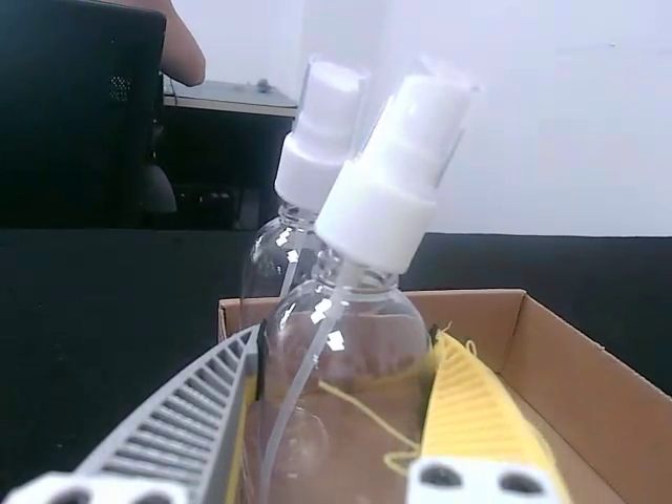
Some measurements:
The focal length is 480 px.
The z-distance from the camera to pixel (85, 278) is 35 cm.
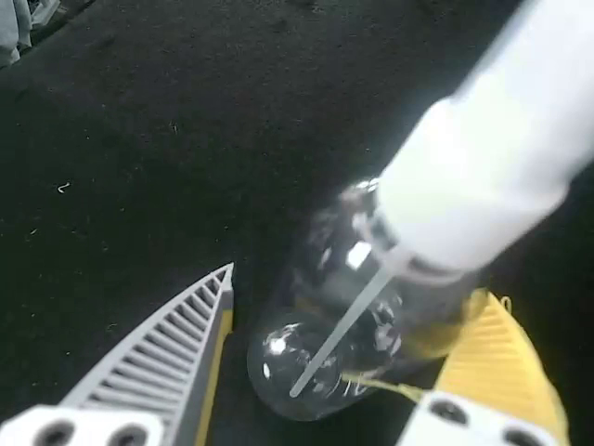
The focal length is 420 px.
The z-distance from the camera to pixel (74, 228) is 23 cm.
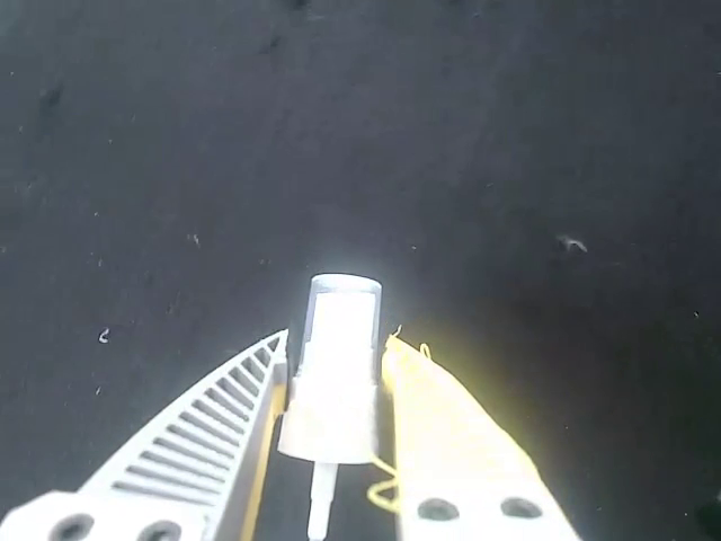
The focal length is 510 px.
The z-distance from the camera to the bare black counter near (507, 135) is 24 cm.
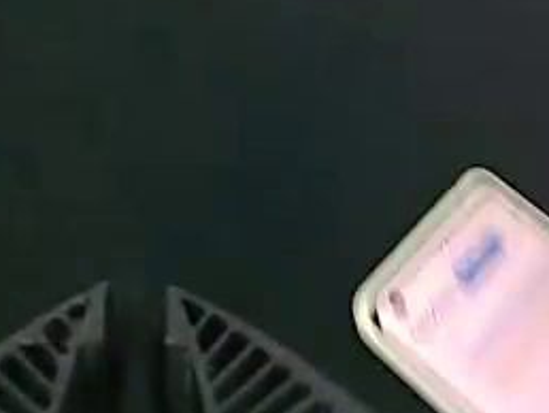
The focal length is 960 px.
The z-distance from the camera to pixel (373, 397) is 30 cm.
